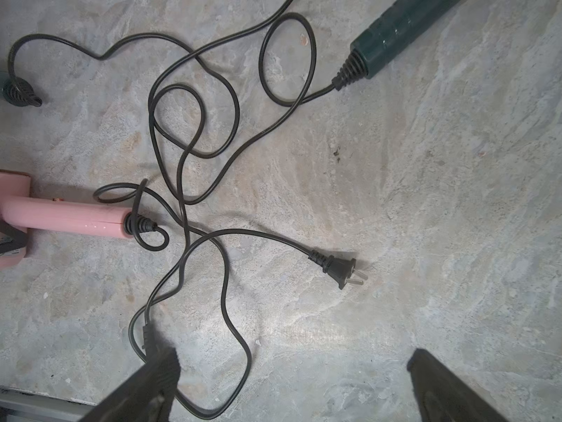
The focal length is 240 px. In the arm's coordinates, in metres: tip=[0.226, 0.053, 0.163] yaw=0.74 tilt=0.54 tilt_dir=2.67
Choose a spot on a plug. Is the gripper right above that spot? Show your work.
Plug: pixel (342, 269)
Where the gripper would land: (324, 281)
Gap right in the image ≈ 0.018 m
Gap up in the image ≈ 0.014 m
Image right, in the arm's axes = (cos(yaw), sin(yaw)) = (cos(0.74), sin(0.74)) = (0.738, 0.674)
Image up, in the arm's axes = (-sin(yaw), cos(yaw)) = (-0.674, 0.738)
Move = gap right × image right + gap up × image up = 0.018 × (0.738, 0.674) + 0.014 × (-0.674, 0.738) = (0.004, 0.022) m
New position = tip + move = (0.226, 0.053) + (0.004, 0.022) = (0.230, 0.075) m
Distance to move = √(0.004² + 0.022²) = 0.022 m
Lined up (within 0.02 m)? 0.022 ≥ 0.02, so no
